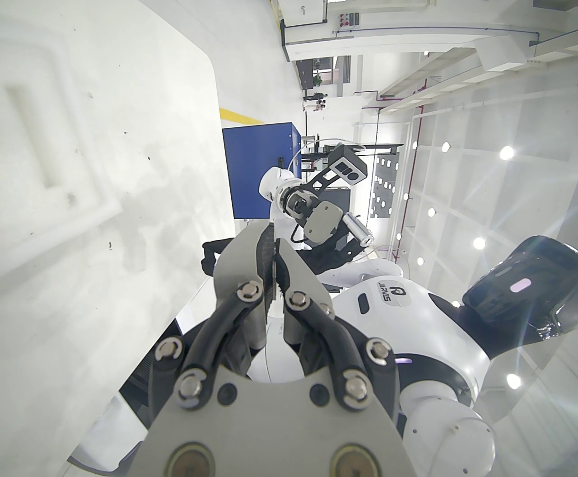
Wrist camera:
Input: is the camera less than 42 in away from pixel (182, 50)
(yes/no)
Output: yes
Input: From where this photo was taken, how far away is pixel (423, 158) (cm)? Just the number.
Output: 585.5
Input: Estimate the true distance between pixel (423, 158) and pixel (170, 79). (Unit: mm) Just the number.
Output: 7218
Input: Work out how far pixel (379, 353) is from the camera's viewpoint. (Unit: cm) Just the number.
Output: 7.1
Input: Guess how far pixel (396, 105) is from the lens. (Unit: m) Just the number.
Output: 6.170
